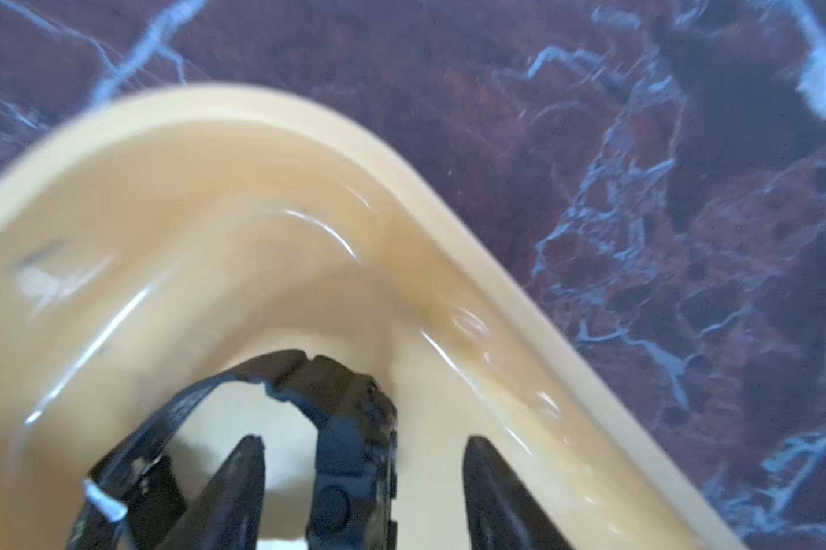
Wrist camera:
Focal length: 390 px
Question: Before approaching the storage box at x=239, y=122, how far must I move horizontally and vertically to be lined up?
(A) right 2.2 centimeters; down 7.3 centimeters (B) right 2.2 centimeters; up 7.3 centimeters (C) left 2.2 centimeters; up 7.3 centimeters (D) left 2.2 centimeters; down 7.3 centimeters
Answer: C

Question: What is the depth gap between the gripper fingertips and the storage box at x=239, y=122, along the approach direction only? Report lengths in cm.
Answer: 0.8 centimeters

